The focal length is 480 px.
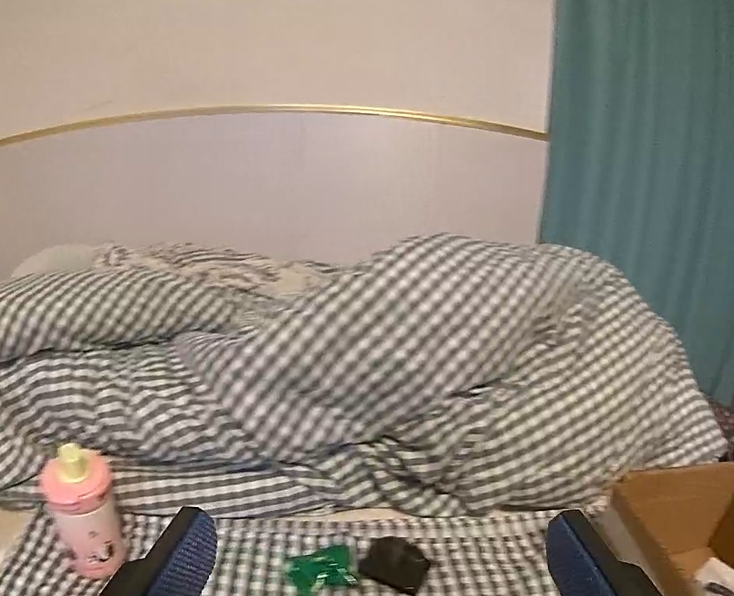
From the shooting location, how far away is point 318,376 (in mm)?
523

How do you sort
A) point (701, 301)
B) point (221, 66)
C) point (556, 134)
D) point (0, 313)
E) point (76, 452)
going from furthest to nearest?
1. point (701, 301)
2. point (556, 134)
3. point (221, 66)
4. point (0, 313)
5. point (76, 452)

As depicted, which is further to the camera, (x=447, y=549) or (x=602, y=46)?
(x=602, y=46)

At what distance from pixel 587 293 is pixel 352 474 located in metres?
0.436

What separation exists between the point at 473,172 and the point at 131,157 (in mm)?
996

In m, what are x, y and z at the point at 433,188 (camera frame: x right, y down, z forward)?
(0.190, -0.321, 1.354)

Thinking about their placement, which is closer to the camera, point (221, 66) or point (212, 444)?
point (212, 444)

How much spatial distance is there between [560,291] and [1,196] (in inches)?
63.51

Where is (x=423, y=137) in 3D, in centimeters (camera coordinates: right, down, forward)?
(15.5, -46.6, 131.4)

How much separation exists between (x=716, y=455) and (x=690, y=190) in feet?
4.276

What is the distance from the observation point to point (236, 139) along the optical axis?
4.166 ft

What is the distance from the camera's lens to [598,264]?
728 millimetres

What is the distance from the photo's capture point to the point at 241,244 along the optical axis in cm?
134.3

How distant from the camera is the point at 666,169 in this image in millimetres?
1427

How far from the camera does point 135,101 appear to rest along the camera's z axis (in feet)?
3.972

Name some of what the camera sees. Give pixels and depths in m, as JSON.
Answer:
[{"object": "rumpled checked duvet", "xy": [321, 359], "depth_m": 0.520}, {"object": "green packet", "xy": [321, 572], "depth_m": 0.444}, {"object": "pink bottle", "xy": [83, 522], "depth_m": 0.395}]

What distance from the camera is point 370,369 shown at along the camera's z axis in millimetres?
530

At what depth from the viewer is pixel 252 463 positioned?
538 millimetres
